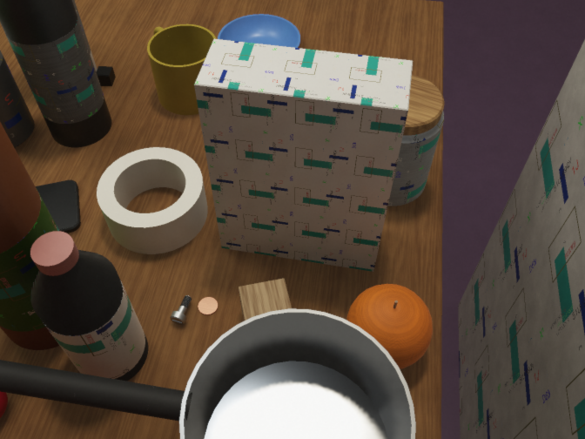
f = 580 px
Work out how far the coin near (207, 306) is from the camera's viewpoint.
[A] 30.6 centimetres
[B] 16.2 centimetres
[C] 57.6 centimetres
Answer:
C
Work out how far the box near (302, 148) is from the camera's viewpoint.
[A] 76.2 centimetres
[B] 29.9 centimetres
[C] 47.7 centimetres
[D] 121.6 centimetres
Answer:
C
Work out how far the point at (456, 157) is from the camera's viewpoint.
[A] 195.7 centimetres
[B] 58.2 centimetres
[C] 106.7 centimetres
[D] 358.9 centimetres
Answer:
A
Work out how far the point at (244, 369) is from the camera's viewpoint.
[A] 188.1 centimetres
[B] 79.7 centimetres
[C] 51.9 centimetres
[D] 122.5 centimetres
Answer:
C
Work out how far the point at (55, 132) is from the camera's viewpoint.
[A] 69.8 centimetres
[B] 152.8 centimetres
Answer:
A
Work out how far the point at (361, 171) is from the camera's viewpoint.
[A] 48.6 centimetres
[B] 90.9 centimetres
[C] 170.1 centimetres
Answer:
A
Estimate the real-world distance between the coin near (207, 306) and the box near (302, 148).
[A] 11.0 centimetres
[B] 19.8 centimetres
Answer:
B
